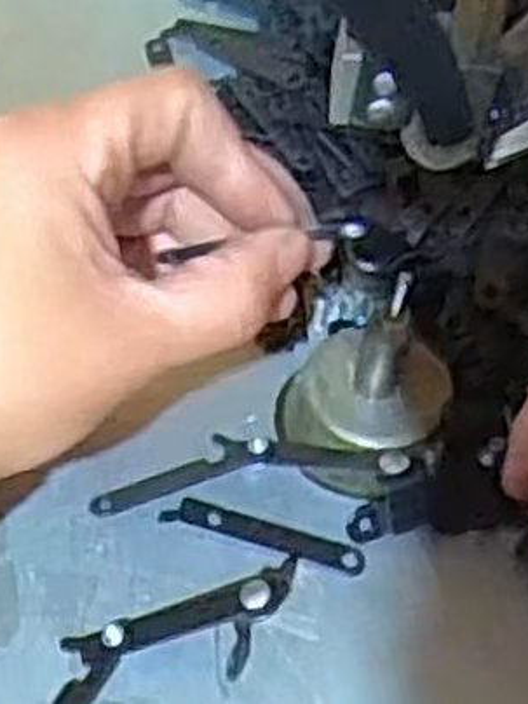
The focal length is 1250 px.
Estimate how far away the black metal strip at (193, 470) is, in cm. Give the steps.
Opposite edges: (89, 504), (273, 441)
Actual span ≈ 5.3 cm
Span in pixels = sqrt((273 - 89)^2 + (504 - 441)^2) = 194 px
Depth = focal length * actual span / span in pixels = 1250 * 5.3 / 194 = 34.1 cm
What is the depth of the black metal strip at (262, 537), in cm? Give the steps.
Opposite edges: (166, 509), (365, 566)
Actual span ≈ 5.5 cm
Span in pixels = sqrt((365 - 166)^2 + (566 - 509)^2) = 207 px
Depth = focal length * actual span / span in pixels = 1250 * 5.5 / 207 = 33.2 cm
